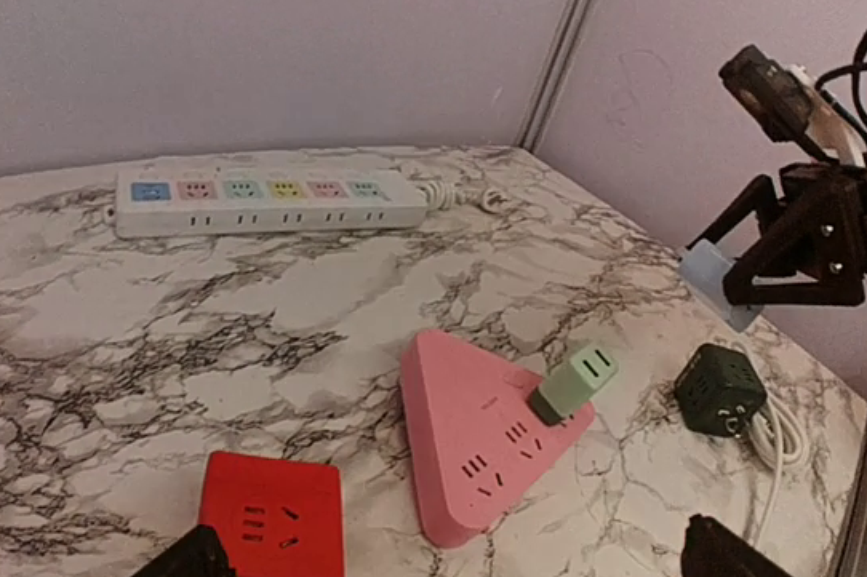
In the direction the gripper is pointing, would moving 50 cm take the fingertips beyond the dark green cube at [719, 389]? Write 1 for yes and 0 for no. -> 1
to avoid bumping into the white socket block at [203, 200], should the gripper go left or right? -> Right
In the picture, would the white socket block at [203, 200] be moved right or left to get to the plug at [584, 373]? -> Right
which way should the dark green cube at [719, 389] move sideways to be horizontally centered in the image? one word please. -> Left
